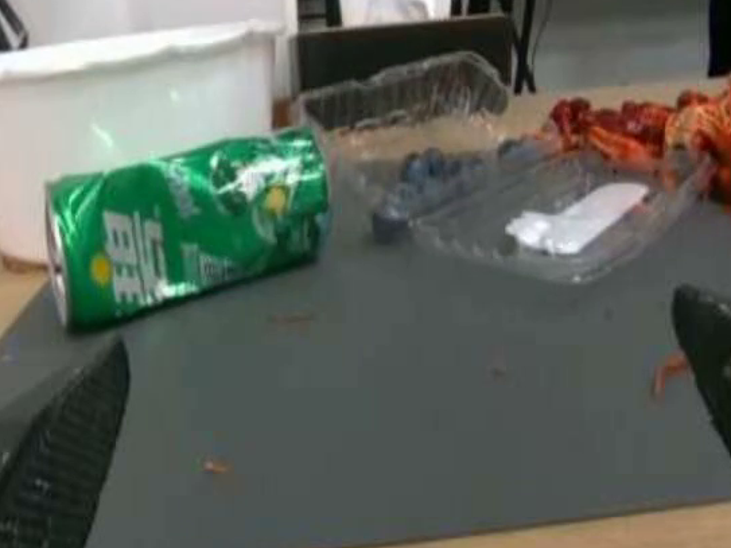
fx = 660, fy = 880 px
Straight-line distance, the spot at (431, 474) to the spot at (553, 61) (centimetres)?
Around 268.3 centimetres.
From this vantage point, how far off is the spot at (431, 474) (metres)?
Around 0.217 metres.
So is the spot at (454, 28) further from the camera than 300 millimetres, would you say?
Yep.
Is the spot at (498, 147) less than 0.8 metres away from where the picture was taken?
Yep.
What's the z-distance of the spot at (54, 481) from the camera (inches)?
Around 3.5 inches.
